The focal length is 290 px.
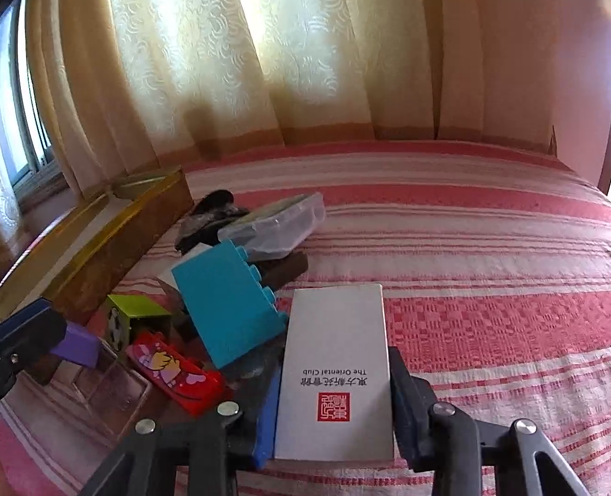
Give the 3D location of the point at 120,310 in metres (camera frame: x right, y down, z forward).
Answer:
(-0.107, 0.032, 0.136)

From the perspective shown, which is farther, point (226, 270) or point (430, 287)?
point (430, 287)

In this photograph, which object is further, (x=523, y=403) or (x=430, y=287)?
(x=430, y=287)

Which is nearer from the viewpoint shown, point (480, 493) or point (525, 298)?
point (480, 493)

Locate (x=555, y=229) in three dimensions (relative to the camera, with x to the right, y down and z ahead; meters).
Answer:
(0.242, -0.027, 0.200)

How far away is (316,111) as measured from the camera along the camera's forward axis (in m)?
0.431

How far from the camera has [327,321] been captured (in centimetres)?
11.3

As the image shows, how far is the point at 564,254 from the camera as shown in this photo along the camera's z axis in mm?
171

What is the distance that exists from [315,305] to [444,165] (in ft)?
1.030

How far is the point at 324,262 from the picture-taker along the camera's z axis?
207mm

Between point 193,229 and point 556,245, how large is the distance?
31.8cm

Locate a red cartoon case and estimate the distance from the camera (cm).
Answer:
(177,374), 11.1 cm

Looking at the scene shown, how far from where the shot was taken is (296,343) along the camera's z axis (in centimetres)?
10.7

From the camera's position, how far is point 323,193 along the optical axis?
0.995 feet

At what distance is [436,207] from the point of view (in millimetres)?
250

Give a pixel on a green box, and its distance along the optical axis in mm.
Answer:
(138, 312), 139 mm

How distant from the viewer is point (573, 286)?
14.2cm

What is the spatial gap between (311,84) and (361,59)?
8.8 cm

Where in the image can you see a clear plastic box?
[279, 226]

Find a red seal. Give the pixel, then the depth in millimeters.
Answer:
(334,407), 85 millimeters

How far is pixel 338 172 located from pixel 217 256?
237mm

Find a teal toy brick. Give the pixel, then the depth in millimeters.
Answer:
(223, 305), 132 millimeters
